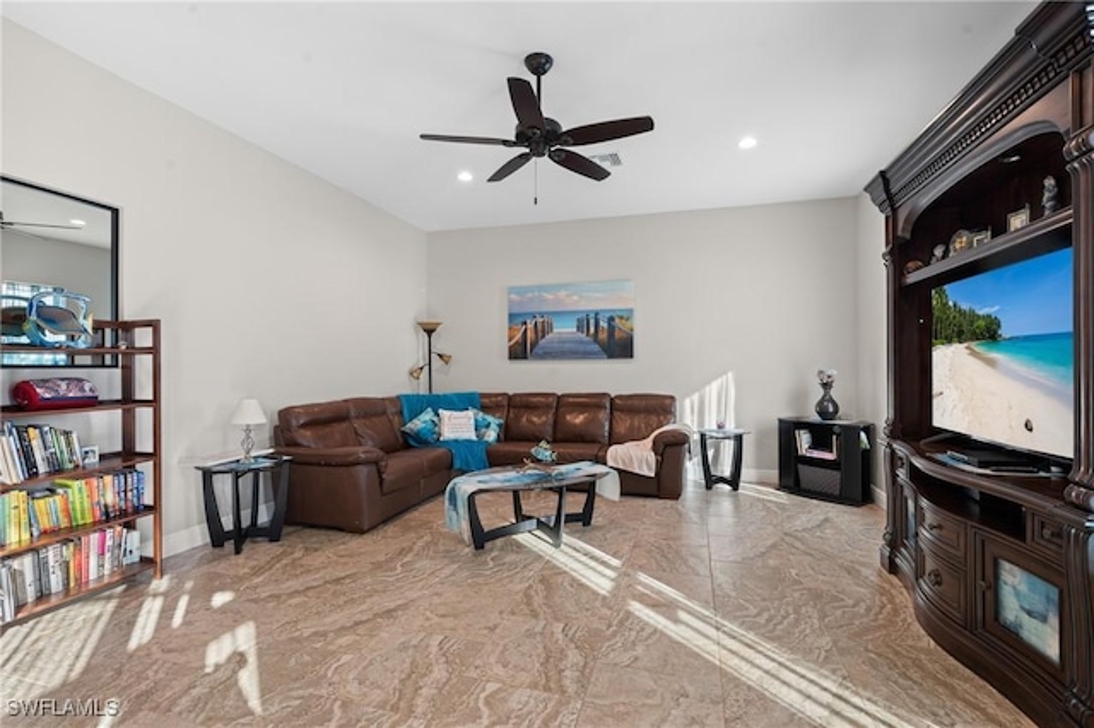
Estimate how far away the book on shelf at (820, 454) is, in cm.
472.3
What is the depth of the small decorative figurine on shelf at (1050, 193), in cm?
198.0
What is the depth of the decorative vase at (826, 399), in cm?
482.6
